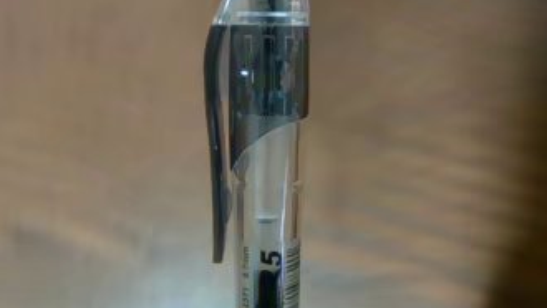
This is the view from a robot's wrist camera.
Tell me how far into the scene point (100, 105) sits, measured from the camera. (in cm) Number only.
24.2

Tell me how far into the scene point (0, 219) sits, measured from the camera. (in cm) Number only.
24.2

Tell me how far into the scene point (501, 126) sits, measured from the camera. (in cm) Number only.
24.1

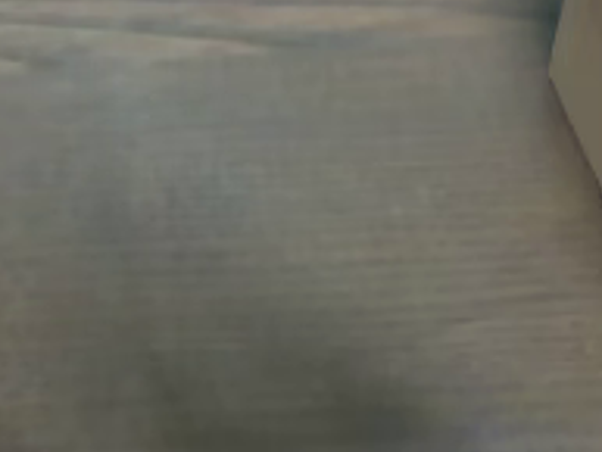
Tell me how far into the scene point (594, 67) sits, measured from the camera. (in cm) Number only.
26.7

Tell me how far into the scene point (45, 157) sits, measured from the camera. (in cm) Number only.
28.0

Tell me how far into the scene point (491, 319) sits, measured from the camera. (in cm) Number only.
24.9

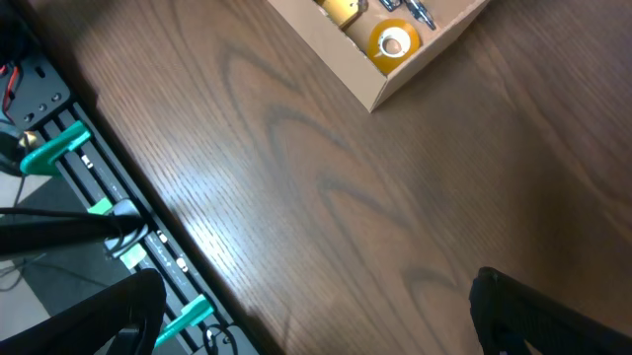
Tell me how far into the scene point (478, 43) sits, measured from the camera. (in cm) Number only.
37.0

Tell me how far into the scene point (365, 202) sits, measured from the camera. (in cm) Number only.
35.8

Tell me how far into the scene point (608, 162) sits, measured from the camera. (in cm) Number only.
35.5

